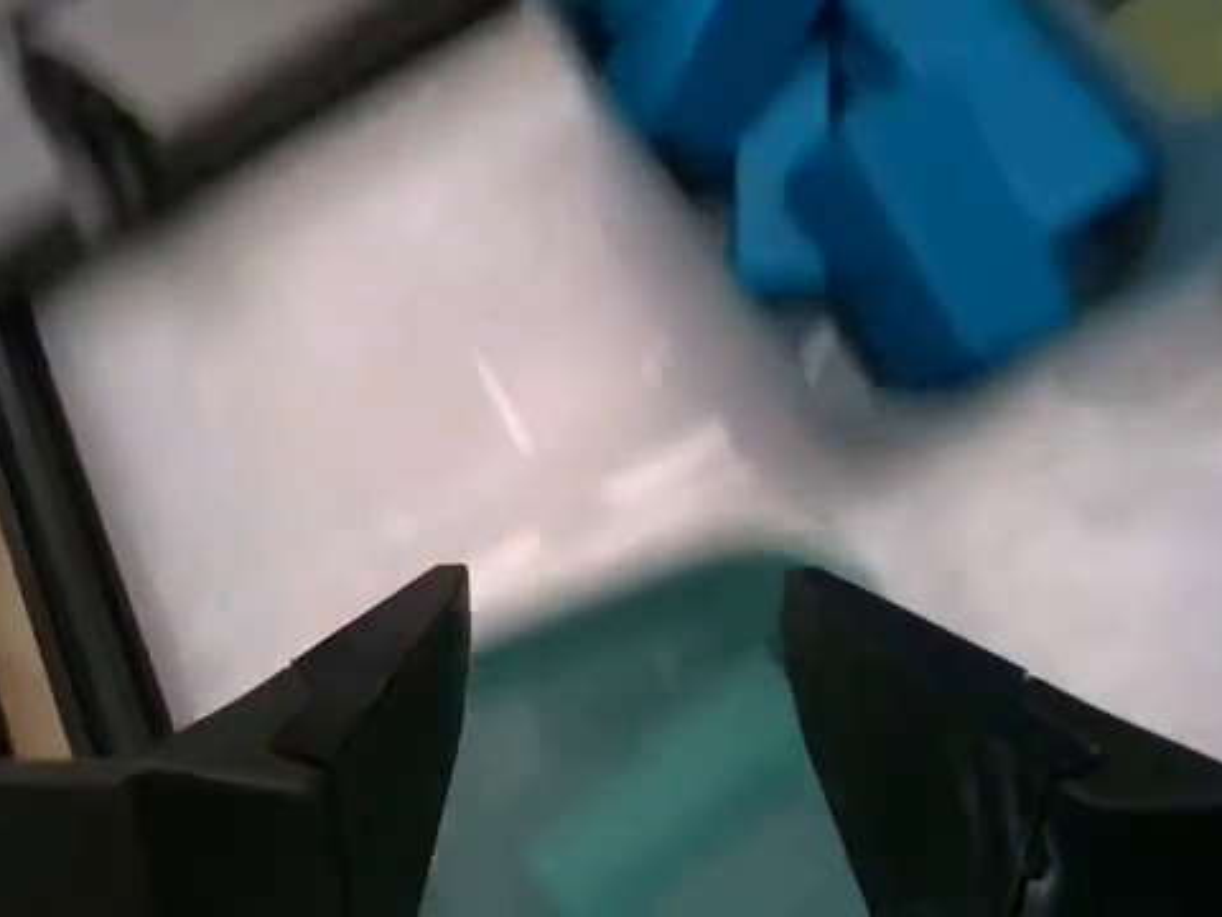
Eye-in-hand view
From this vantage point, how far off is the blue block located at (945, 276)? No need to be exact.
18 centimetres
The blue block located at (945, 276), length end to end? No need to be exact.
6 centimetres
